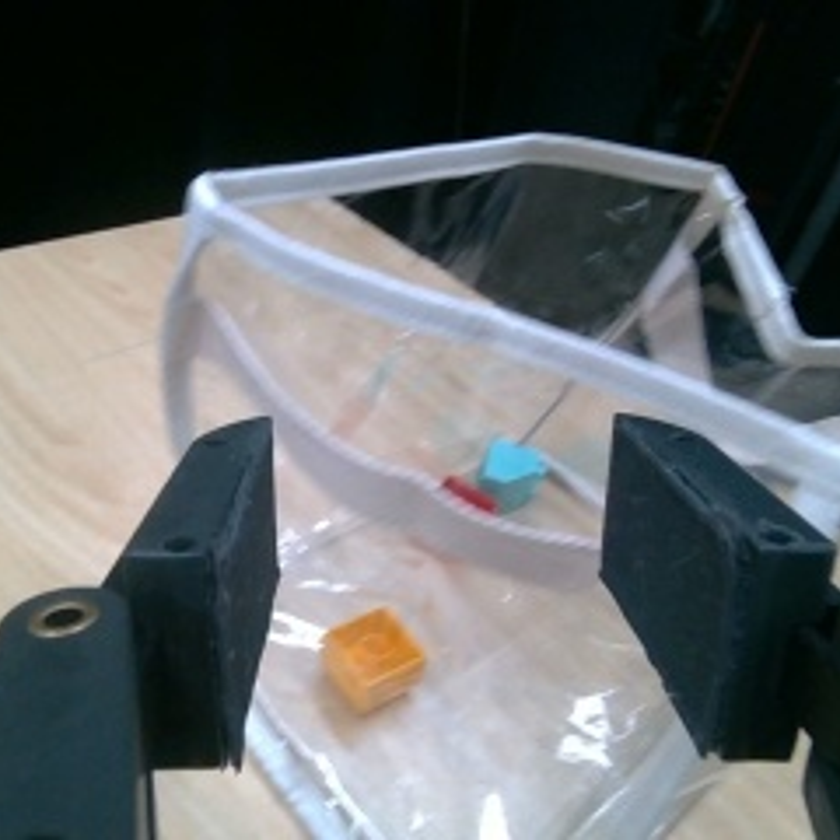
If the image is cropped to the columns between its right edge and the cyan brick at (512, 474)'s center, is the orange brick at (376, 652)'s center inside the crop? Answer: No.
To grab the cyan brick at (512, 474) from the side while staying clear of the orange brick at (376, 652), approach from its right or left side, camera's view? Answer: Right.
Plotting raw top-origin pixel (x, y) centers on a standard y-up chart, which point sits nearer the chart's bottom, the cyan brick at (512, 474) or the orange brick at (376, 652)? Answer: The cyan brick.
